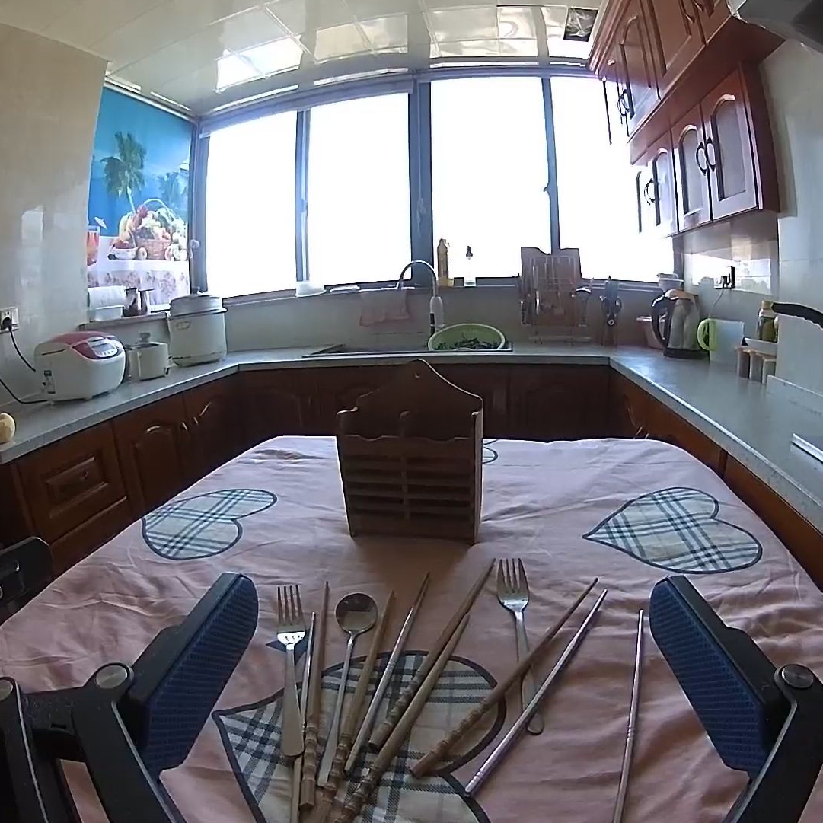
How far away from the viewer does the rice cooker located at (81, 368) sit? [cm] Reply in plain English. The rice cooker located at (81, 368) is at a depth of 102.9cm.
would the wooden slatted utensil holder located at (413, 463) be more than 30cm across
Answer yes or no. No.
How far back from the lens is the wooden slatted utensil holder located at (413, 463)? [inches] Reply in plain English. Measured from the camera, the wooden slatted utensil holder located at (413, 463) is 17.7in away.
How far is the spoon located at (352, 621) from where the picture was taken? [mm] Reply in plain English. The distance from the camera to the spoon located at (352, 621) is 335mm.
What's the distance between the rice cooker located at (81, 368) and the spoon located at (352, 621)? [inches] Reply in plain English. Between the rice cooker located at (81, 368) and the spoon located at (352, 621), the distance is 49.5in.
